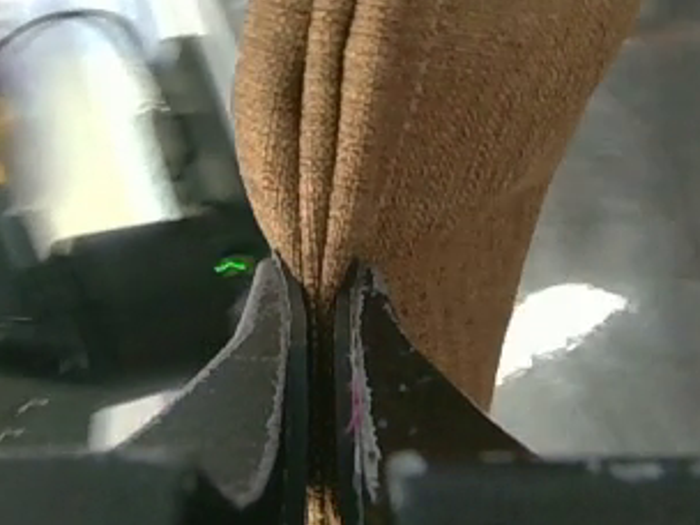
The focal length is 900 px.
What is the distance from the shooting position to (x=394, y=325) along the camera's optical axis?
11.6cm

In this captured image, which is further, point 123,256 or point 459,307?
point 123,256

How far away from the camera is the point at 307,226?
129 millimetres

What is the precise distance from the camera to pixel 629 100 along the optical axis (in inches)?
7.37

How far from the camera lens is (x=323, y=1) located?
4.96 inches

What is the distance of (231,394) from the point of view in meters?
0.093

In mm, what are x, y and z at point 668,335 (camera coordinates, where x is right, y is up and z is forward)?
(67, -15, 192)

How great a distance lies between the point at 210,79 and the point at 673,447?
232 mm

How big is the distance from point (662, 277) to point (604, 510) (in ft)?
0.544

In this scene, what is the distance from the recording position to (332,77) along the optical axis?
0.127 meters

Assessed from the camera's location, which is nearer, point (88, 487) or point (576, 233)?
point (88, 487)

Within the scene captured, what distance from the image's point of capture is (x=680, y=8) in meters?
0.172

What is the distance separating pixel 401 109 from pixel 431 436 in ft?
0.199

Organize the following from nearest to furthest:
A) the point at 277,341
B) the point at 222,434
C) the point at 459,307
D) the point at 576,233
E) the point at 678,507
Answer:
the point at 678,507 → the point at 222,434 → the point at 277,341 → the point at 459,307 → the point at 576,233

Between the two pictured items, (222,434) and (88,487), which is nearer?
(88,487)

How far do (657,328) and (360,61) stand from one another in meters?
0.103

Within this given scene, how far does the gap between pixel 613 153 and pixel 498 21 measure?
69 millimetres

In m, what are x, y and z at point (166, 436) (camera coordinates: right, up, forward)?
(-0.017, -0.016, 0.084)

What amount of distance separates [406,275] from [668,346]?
8.0 centimetres

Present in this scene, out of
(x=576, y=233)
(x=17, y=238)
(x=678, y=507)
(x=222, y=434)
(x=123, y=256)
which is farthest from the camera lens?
(x=123, y=256)

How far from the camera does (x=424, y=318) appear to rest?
5.77 inches

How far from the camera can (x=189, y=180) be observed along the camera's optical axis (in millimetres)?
376

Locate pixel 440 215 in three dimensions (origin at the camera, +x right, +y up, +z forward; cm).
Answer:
(1.4, 0.7, 14.0)
